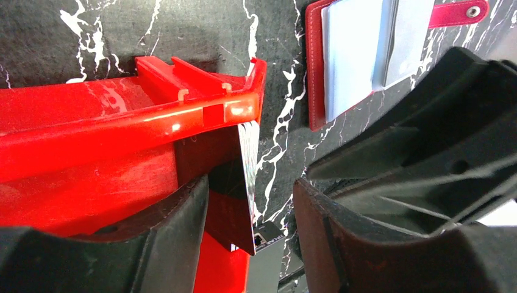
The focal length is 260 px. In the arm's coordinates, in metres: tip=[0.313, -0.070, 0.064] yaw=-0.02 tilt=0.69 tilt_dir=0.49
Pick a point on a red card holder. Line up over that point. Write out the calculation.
Red card holder: at (469, 15)
Spot straight below the gripper: (209, 144)
Gap right in the image ~ 0.260 m
Gap up in the image ~ 0.070 m
Image right, in the arm's axes = (cos(yaw), sin(yaw)) = (cos(-0.02), sin(-0.02)) = (1.000, -0.020)
Image up, in the arm's axes = (-sin(yaw), cos(yaw)) = (0.020, 1.000)
Move = gap right * image right + gap up * image up = 0.260 * (1.000, -0.020) + 0.070 * (0.020, 1.000) = (0.261, 0.065) m
New position = tip + move = (0.313, -0.070) + (0.261, 0.065) = (0.574, -0.005) m
Distance to move = sqrt(0.261**2 + 0.065**2) = 0.269 m
Lined up already (within 0.02 m)? 0.269 >= 0.02, so no
